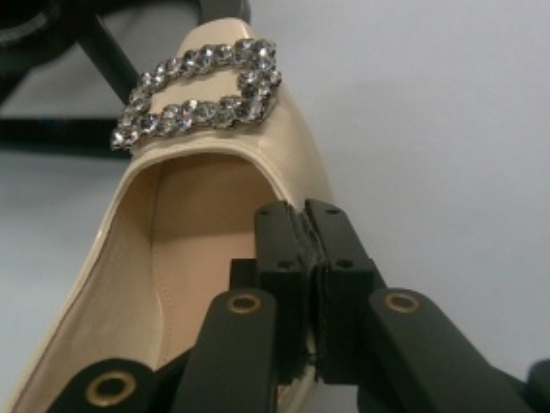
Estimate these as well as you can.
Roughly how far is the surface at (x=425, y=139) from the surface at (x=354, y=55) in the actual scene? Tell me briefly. 85 millimetres
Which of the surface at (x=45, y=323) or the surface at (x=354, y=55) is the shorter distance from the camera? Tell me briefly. The surface at (x=45, y=323), I think.
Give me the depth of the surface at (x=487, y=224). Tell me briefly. 179 millimetres, roughly.
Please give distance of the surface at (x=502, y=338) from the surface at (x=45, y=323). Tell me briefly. Just about 217 millimetres.
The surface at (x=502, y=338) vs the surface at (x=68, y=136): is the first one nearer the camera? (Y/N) Y
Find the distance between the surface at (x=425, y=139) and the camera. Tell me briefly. Roughly 213 millimetres.
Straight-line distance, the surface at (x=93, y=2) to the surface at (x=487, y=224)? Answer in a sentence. The distance is about 201 millimetres.
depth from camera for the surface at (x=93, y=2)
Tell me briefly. Roughly 191 millimetres from the viewpoint.
